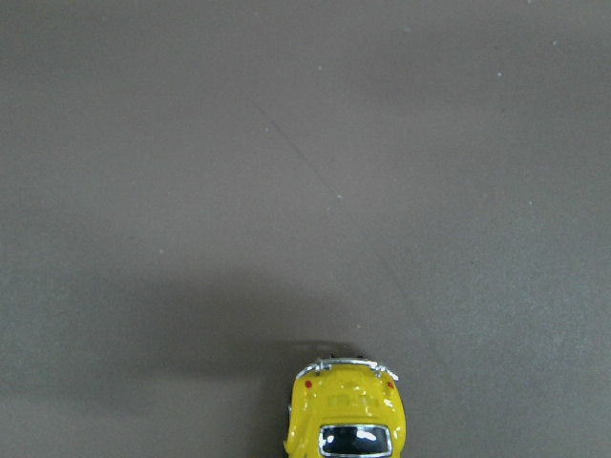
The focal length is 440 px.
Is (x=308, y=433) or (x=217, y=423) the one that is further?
(x=217, y=423)

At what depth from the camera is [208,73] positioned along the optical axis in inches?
7.28

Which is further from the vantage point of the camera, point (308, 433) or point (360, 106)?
point (360, 106)

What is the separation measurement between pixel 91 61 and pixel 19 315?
0.356 ft

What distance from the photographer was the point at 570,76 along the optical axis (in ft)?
0.65

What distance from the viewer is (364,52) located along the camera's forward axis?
19.0cm

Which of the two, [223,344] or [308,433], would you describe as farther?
[223,344]

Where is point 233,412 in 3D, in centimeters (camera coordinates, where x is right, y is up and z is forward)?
(-3.1, -8.0, 18.9)

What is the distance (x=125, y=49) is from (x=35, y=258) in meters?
0.09

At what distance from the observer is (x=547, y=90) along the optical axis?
0.20m

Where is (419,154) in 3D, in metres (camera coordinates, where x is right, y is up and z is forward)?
(0.050, 0.032, 0.194)

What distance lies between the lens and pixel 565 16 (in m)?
0.20

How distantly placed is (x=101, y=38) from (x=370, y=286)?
15.4 centimetres

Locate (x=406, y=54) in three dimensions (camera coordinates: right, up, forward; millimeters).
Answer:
(44, 75, 192)

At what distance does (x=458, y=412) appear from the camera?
199 millimetres

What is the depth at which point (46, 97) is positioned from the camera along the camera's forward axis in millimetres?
180

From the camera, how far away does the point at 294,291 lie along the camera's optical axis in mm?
191

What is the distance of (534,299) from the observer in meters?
0.20

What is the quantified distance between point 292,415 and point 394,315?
6.1cm

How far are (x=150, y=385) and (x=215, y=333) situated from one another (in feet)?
0.11

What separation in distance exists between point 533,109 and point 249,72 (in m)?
0.13
